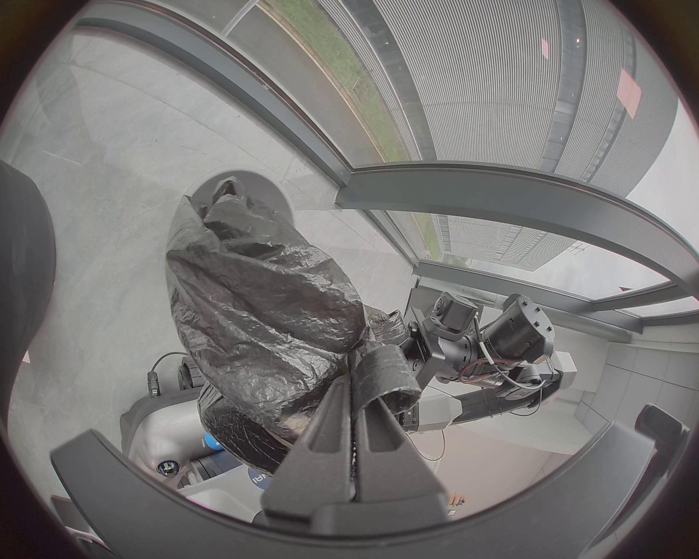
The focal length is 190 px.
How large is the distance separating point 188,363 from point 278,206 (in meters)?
0.428

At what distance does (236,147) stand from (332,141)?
33.9 centimetres

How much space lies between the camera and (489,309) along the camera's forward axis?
1.615m

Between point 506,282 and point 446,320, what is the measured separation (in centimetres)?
179.0

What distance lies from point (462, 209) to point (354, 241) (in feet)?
1.768

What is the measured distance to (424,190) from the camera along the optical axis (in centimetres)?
58.0

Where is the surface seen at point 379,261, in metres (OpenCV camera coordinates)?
(0.195, -0.125, 1.219)

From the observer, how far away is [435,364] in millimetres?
157

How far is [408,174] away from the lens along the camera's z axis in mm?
614

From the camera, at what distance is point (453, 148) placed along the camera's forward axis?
0.461 metres

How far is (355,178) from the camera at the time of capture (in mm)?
714

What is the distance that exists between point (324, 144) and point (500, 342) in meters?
0.717

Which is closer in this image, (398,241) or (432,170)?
(432,170)

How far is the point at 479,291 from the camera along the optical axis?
1.672 metres

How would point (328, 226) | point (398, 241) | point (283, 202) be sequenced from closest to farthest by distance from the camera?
1. point (283, 202)
2. point (328, 226)
3. point (398, 241)

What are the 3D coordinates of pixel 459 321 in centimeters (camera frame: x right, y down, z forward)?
(11.5, 4.3, 17.7)

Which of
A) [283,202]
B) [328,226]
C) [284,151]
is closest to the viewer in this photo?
[283,202]

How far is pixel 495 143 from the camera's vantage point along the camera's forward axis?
1.206 ft

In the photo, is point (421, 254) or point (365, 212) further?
point (421, 254)

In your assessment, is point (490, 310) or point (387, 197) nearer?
point (387, 197)

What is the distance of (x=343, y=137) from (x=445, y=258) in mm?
1420

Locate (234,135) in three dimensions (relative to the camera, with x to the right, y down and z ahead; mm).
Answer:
(-302, -379, 369)

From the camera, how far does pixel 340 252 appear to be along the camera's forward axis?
87.6cm
